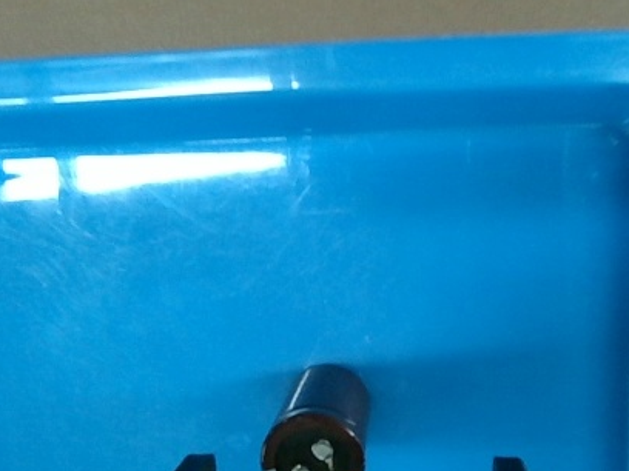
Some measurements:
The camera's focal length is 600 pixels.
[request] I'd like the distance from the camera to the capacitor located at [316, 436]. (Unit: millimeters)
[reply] Approximately 162 mm.
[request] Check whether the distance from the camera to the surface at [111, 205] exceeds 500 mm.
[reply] Nope.
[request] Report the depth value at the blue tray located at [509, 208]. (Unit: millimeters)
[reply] Approximately 194 mm.
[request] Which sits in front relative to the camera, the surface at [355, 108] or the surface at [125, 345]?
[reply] The surface at [355, 108].
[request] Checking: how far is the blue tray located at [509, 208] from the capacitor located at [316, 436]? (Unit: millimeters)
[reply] Approximately 97 mm.
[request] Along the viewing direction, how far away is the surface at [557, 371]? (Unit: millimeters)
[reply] Approximately 199 mm.
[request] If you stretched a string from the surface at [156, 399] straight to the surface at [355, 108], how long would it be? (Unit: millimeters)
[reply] Approximately 125 mm.
